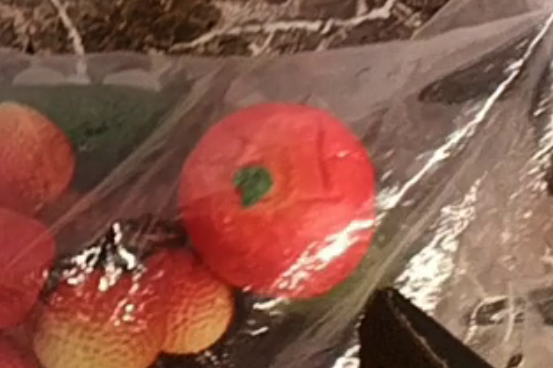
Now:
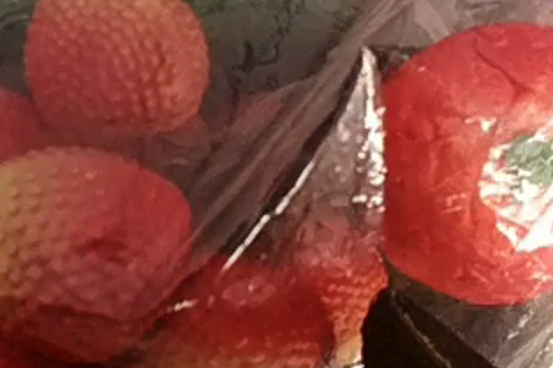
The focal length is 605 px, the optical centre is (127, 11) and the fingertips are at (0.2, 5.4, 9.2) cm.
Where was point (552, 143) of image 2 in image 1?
[266, 169]
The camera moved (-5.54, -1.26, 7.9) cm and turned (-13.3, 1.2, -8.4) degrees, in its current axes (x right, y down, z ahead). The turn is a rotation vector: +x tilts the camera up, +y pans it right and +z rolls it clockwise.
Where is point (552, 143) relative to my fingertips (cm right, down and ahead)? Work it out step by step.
Same point in image 1: (266, 169)
Lens distortion: too large to triangulate
Depth ≈ 9.6 cm
Right of the camera ≈ 8.3 cm
Down from the camera ≈ 2.6 cm
Offset = (right, down, depth) - fingertips = (8.3, 2.6, 9.6) - (0.2, 5.4, 9.2) = (8.1, -2.8, 0.4) cm
Between the fingers? no
